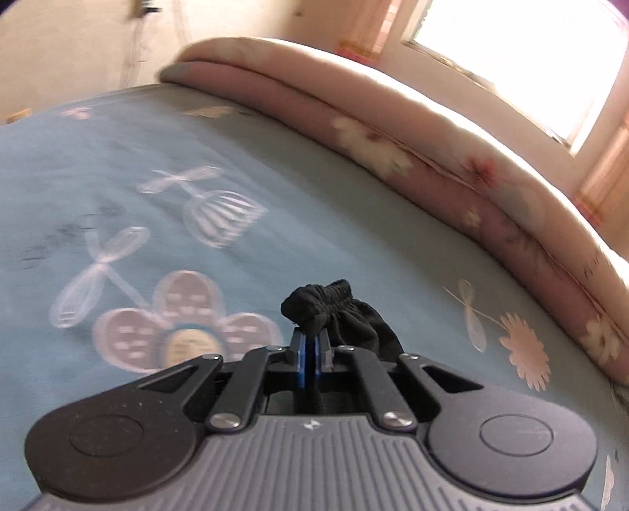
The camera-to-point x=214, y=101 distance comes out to 598 mm.
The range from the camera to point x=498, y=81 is 1347 mm.
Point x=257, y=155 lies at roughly 456 mm from the camera.
